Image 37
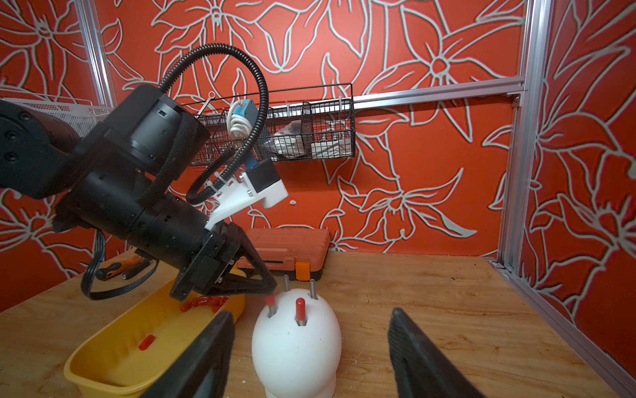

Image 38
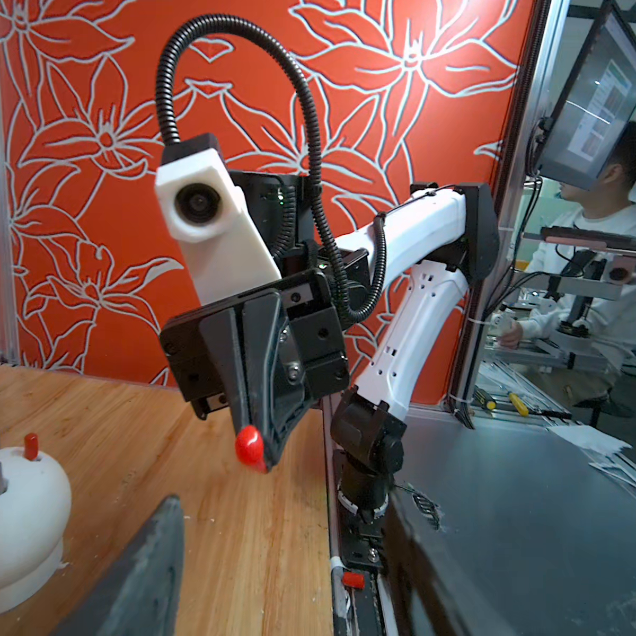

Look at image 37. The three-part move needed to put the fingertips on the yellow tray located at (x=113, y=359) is 312 mm to the left, 284 mm down and 139 mm forward.
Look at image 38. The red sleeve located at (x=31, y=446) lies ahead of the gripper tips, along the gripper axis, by 194 mm.
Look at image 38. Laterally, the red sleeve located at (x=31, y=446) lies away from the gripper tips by 246 mm to the left.
